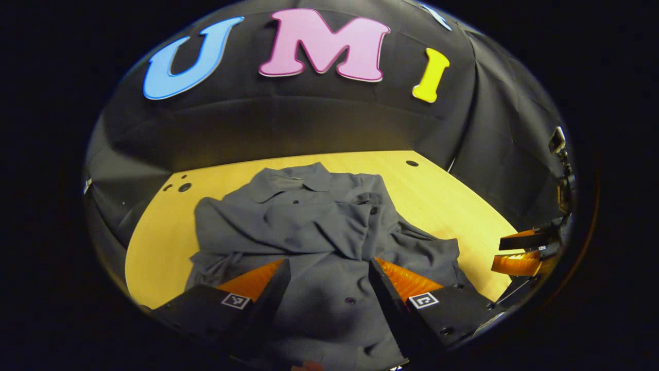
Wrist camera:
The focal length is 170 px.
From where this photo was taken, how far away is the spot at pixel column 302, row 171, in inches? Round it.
18
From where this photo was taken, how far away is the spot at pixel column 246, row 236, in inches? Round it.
9
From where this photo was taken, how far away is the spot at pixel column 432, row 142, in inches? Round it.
25
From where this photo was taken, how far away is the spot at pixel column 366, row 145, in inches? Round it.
24
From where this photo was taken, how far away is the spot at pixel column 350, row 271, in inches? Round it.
8
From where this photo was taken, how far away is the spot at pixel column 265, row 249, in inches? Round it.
9
